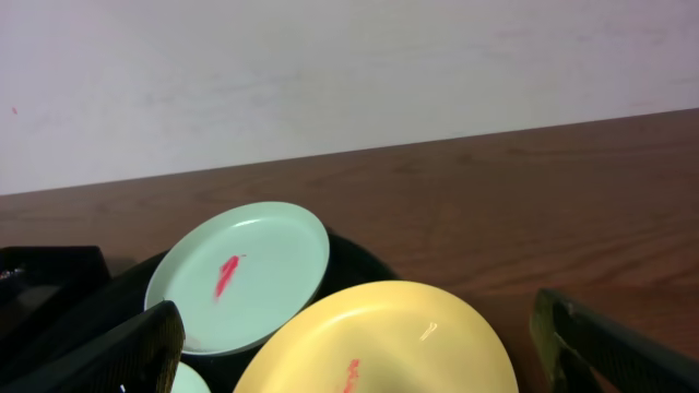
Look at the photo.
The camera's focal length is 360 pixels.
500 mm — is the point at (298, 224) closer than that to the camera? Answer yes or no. yes
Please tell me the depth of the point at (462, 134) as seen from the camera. 596 mm
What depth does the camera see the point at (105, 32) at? 520 mm
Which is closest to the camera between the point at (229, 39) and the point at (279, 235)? the point at (279, 235)
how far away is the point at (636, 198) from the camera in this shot 390 mm
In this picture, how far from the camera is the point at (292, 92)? 557 mm
